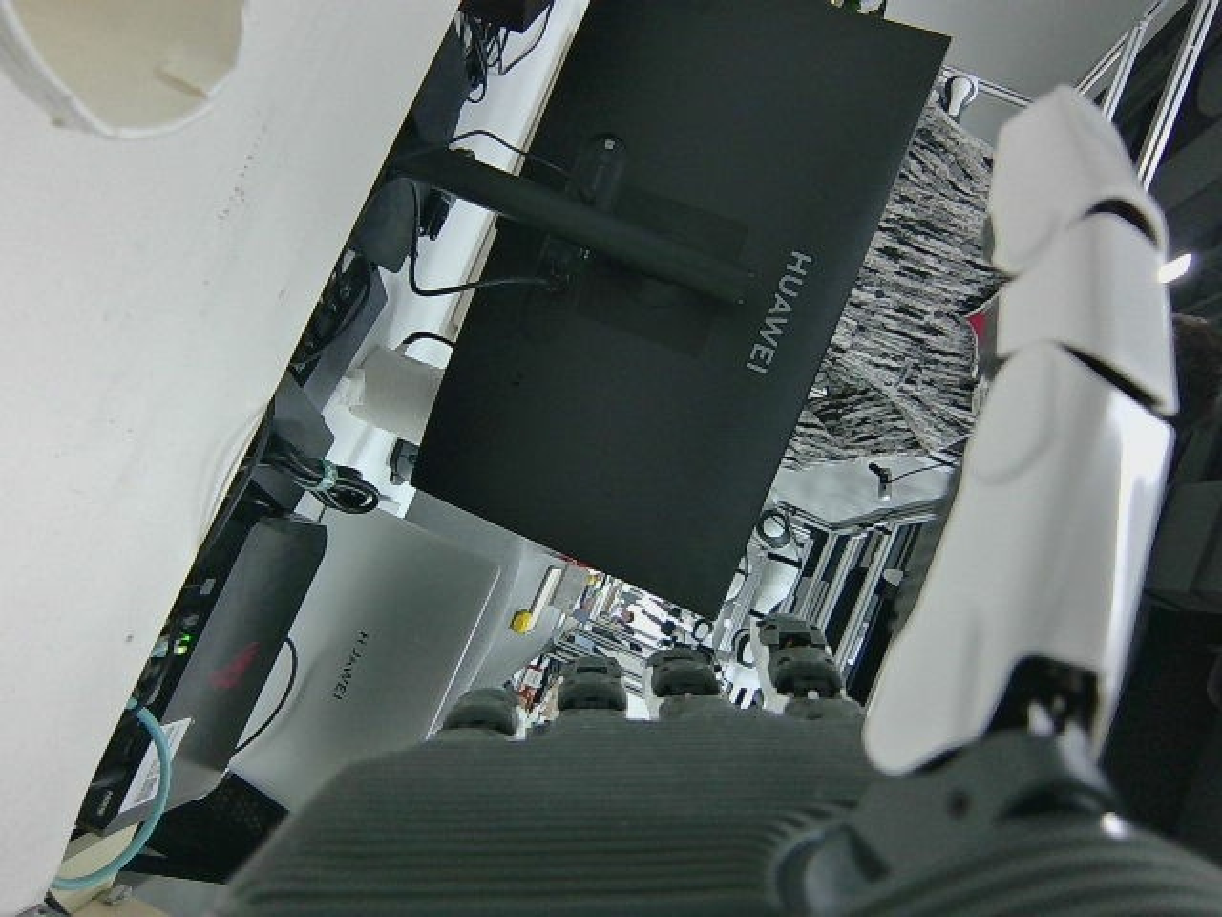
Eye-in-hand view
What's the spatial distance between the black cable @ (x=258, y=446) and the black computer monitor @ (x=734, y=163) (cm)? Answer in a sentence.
The segment joining the black cable @ (x=258, y=446) and the black computer monitor @ (x=734, y=163) has a length of 45.8 centimetres.
